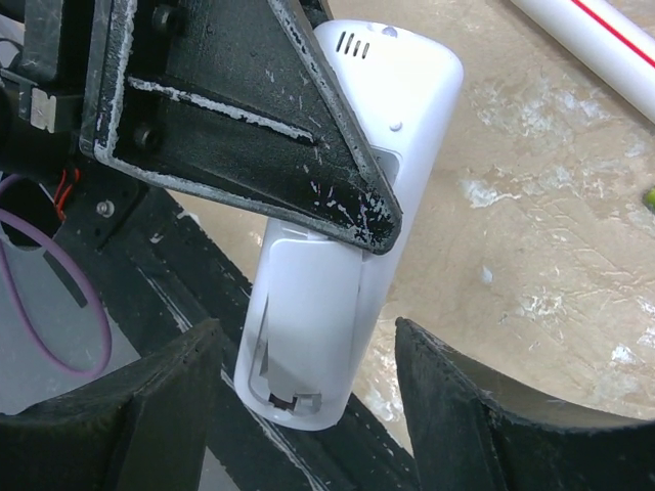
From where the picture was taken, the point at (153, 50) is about 10.9 cm away.
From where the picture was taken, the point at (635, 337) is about 23.0 cm away.
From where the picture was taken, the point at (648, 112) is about 22.0 cm away.
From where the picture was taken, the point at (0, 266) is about 38.9 cm away.
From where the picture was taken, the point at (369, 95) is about 11.9 cm away.
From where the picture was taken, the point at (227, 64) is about 11.3 cm away.
